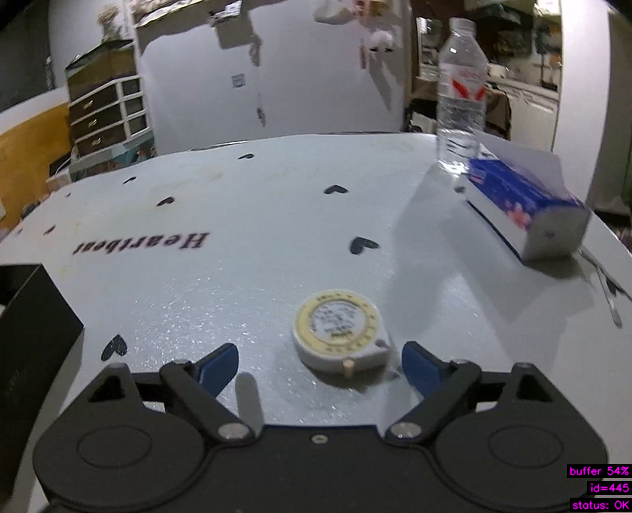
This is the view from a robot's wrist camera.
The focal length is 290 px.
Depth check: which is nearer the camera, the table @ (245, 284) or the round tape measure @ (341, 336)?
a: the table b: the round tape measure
b
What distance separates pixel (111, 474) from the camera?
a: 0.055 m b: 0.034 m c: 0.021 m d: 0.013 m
b
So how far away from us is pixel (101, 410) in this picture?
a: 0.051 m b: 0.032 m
a
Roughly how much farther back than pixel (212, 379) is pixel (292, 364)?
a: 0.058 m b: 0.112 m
a
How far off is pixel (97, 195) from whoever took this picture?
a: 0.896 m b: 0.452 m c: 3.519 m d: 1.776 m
b
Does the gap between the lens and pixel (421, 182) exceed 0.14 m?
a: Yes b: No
a
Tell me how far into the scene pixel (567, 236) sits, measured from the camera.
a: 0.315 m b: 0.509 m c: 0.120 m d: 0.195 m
d
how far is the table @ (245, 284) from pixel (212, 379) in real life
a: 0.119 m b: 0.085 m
a
